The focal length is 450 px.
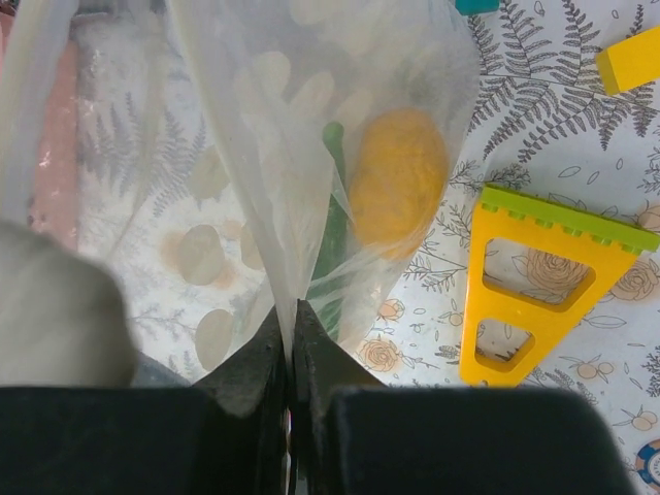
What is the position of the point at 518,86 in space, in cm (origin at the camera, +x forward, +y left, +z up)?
(28.5, -11.6, 10.0)

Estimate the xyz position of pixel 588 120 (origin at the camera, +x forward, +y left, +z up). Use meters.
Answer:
(0.280, -0.154, 0.076)

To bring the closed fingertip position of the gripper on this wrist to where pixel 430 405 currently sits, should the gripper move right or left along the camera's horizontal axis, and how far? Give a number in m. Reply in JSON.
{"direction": "right", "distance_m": 0.020}

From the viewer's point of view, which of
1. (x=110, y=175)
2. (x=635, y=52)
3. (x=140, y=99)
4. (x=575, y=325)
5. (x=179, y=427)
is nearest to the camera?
(x=179, y=427)

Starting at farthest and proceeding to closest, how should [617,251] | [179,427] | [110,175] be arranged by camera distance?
[110,175] → [617,251] → [179,427]

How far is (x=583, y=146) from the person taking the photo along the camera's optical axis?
28.4 cm

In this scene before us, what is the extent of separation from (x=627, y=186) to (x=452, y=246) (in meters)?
0.107

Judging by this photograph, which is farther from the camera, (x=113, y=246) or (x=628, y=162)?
(x=113, y=246)

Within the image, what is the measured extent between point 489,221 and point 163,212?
0.258 meters

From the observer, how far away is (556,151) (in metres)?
0.288

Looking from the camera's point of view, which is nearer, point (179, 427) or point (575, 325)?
point (179, 427)

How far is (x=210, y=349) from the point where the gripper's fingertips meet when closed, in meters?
0.268

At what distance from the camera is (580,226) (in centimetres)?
27.2

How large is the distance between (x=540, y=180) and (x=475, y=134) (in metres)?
0.050

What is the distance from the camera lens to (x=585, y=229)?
27.2 cm

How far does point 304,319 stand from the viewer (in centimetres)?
12.1

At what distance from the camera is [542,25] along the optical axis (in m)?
0.275

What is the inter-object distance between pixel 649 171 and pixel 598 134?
0.117 ft

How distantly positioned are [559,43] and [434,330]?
0.200m

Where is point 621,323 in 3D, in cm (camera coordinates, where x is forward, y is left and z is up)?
(29.9, -18.6, -4.9)

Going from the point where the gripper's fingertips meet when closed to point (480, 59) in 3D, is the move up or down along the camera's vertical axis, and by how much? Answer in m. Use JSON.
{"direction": "up", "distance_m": 0.138}

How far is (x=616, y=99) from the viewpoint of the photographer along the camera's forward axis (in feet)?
0.898

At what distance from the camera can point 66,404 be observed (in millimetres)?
31

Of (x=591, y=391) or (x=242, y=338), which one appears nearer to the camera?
(x=591, y=391)

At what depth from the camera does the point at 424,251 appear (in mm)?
322

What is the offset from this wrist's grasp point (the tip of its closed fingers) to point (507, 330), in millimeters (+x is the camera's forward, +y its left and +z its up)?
(168, -135, -37)

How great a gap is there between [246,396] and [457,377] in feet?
0.954
